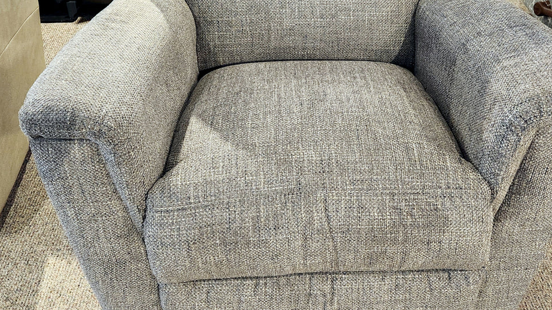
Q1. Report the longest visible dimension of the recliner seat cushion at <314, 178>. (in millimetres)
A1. It's about 532 mm long.

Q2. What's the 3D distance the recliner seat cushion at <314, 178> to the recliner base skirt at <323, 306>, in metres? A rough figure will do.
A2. 0.24 m

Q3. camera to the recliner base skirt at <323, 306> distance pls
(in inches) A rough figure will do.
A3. 52 in, roughly.

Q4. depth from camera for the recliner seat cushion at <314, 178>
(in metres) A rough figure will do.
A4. Approximately 1.25 m.

